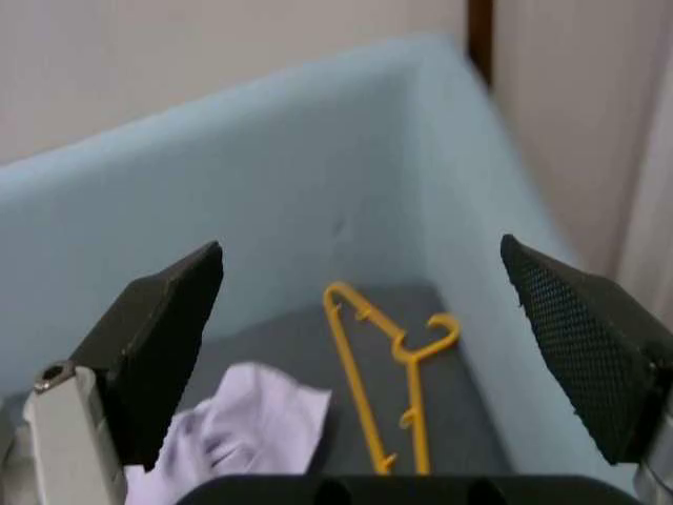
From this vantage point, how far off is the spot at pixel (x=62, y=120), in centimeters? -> 67.2 cm
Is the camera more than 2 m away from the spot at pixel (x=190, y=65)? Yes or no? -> No
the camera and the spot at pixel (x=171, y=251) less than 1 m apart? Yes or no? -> Yes
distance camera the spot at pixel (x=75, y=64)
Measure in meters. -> 0.636 m
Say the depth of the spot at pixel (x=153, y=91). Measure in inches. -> 26.0 in
